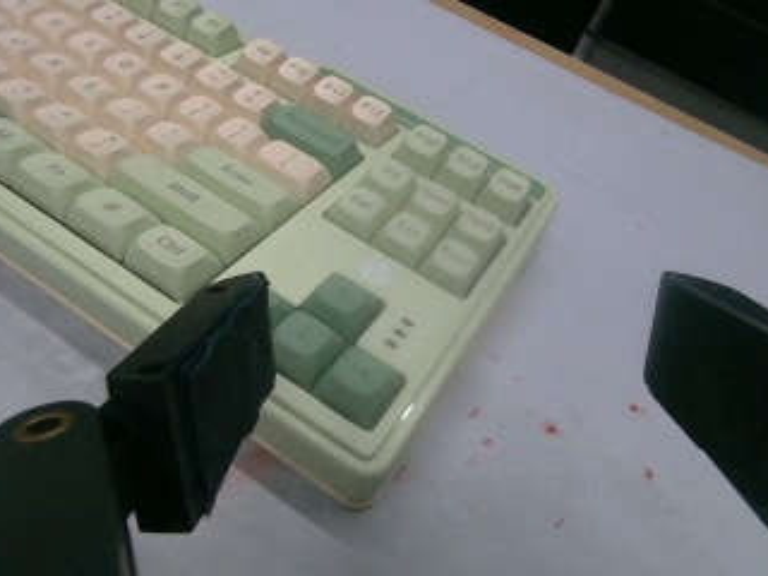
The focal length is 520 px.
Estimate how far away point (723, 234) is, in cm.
30.7
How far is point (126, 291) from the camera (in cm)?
14.6
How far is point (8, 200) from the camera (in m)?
0.156
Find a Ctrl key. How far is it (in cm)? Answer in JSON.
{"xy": [166, 258], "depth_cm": 14.9}
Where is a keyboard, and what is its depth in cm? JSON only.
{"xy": [150, 154], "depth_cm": 17.9}
